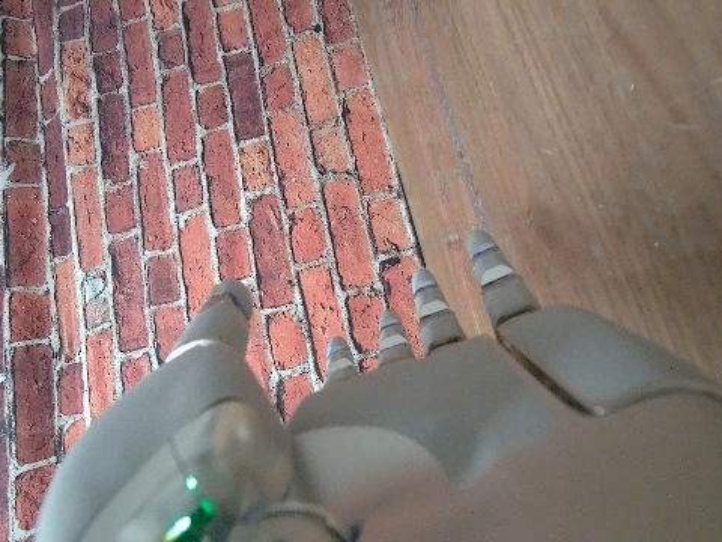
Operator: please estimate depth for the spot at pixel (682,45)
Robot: The spot at pixel (682,45) sits about 11.0 cm away.
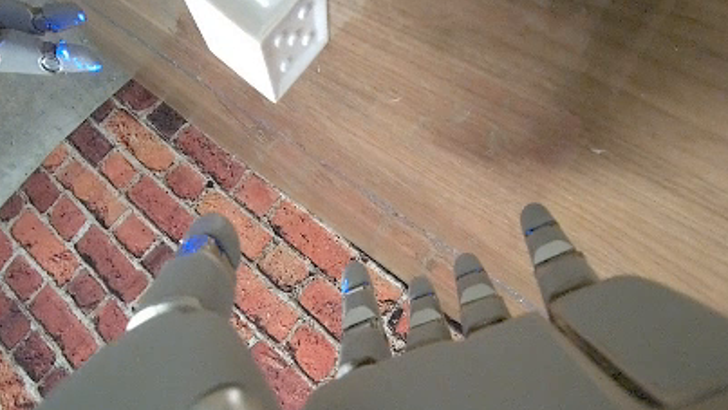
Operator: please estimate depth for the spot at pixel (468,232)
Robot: The spot at pixel (468,232) sits about 34.7 cm away.
